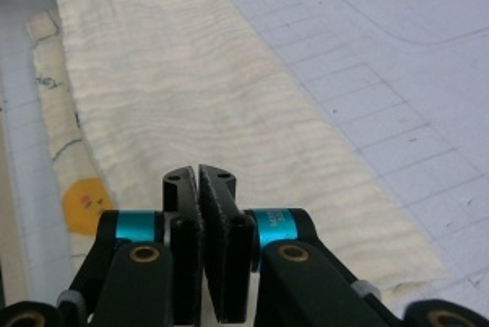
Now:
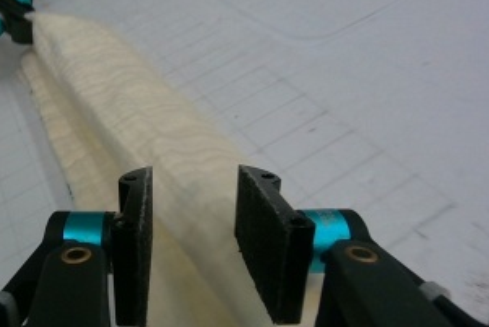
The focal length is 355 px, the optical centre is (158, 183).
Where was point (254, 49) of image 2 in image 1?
[356, 43]
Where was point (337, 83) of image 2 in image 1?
[441, 97]
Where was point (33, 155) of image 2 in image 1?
[120, 108]
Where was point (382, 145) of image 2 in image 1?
[484, 169]
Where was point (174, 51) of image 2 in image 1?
[271, 27]
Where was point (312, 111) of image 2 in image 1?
[414, 120]
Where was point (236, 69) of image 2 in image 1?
[336, 60]
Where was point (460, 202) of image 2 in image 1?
out of view
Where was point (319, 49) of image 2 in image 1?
[425, 57]
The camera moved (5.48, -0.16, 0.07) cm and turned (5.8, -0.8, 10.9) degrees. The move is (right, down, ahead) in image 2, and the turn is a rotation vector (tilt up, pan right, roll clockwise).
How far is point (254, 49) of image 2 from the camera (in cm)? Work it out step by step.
Match in image 1: (356, 43)
Lens distortion: small
With the camera's turn undone = (356, 43) rotated by (-5.8, 0.8, -10.9) degrees = (329, 48)
Parallax in x = 329 - 254 = 75 px
Pixels from centre = 329 - 158 = 171 px
Depth = (focal length * move right - pixels from centre * move ahead) / parallax = (355 * 5.48 - 171 * 0.07) / 75 = (1945.4 - 11.97) / 75 = 1933.43 / 75 = 25.8 cm
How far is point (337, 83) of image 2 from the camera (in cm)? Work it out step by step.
Match in image 1: (441, 97)
Lens distortion: small
With the camera's turn undone = (441, 97) rotated by (-5.8, 0.8, -10.9) degrees = (424, 82)
Parallax in x = 424 - 337 = 87 px
Pixels from centre = 424 - 158 = 266 px
Depth = (focal length * move right - pixels from centre * move ahead) / parallax = (355 * 5.48 - 266 * 0.07) / 87 = (1945.4 - 18.62) / 87 = 1926.78 / 87 = 22.1 cm
